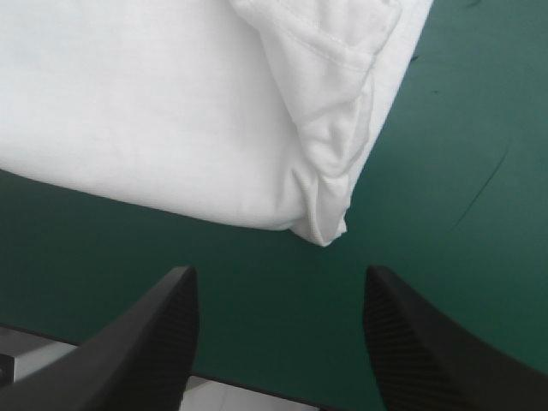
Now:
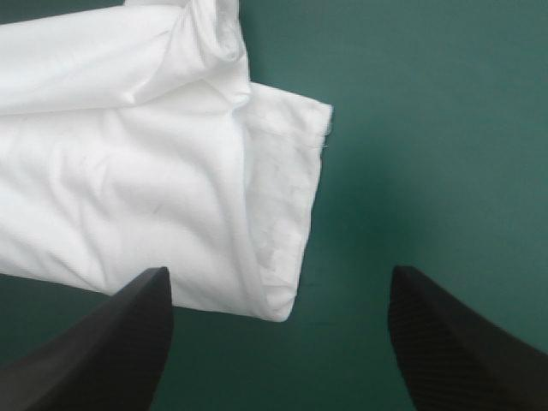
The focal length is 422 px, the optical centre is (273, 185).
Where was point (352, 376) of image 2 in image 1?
out of view
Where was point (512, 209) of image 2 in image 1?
out of view
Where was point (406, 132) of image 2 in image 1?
out of view
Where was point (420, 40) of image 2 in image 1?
out of view
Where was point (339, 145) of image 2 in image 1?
out of view
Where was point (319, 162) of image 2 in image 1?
out of view
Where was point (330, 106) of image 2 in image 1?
out of view
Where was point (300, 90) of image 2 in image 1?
out of view
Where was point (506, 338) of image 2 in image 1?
on the gripper
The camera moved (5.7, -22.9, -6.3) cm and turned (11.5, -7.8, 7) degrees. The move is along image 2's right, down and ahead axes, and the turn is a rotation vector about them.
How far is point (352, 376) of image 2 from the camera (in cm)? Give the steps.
Match in image 1: out of view, so can't triangulate
Depth ≈ 23.4 cm
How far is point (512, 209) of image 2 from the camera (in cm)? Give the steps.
Match in image 1: out of view, so can't triangulate
Depth ≈ 21.4 cm
